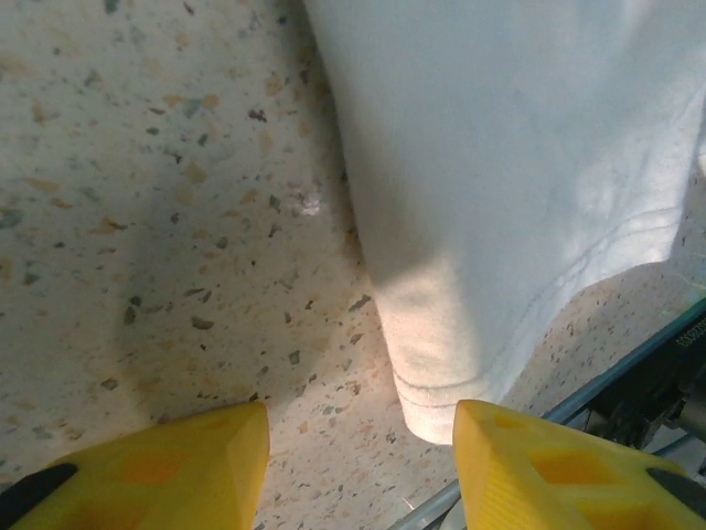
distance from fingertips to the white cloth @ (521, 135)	70 mm
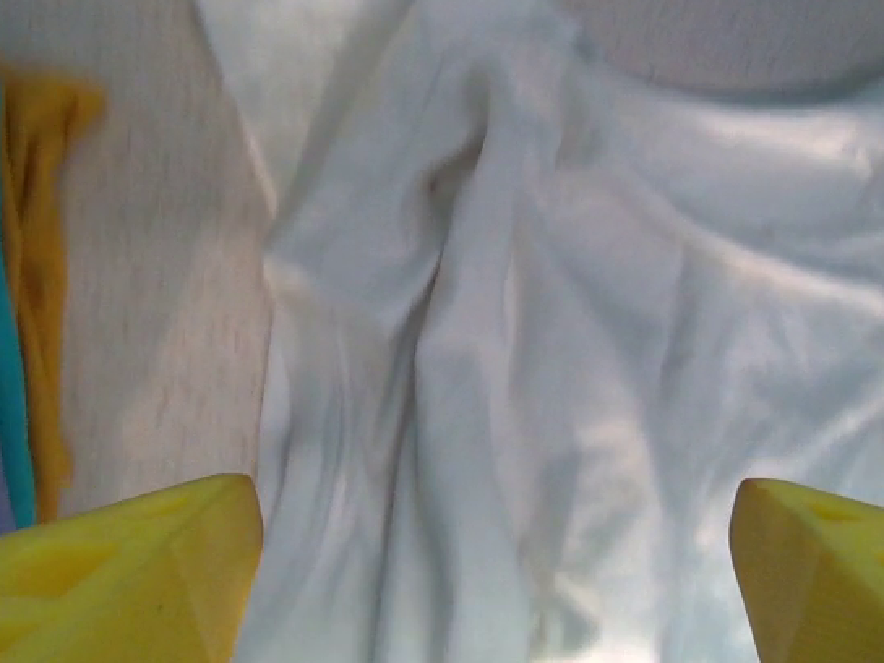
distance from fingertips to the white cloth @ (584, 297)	240 mm
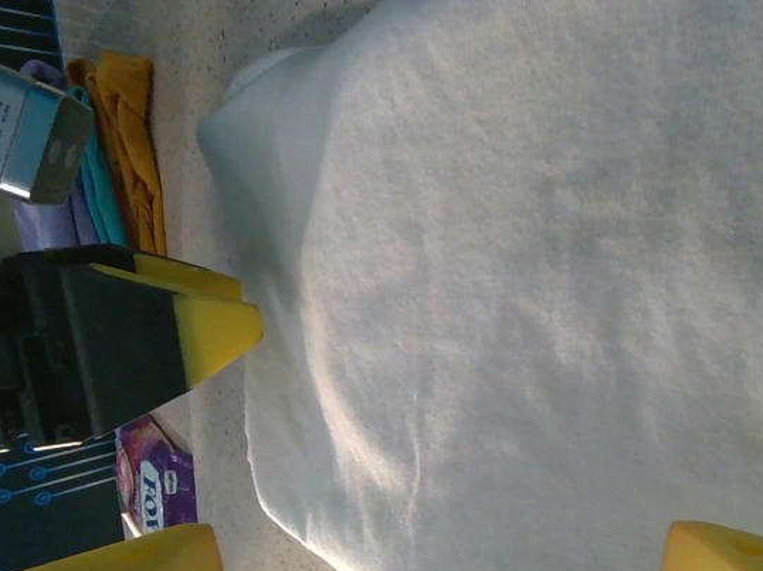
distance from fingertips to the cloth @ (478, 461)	65 mm
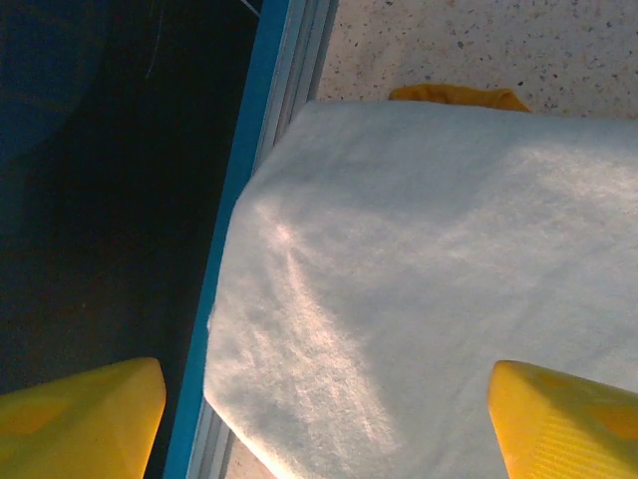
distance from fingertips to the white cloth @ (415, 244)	94 mm
